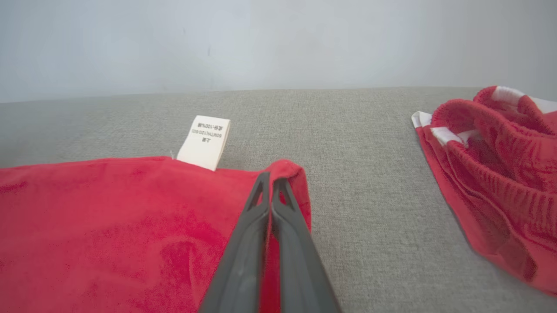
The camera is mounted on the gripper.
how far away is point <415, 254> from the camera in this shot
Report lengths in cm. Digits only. 11.9
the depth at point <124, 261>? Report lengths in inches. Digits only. 4.8
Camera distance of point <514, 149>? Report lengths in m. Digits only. 0.111
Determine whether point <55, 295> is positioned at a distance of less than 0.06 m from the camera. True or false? False.
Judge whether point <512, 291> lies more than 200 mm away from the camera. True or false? False.
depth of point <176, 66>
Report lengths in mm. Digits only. 403
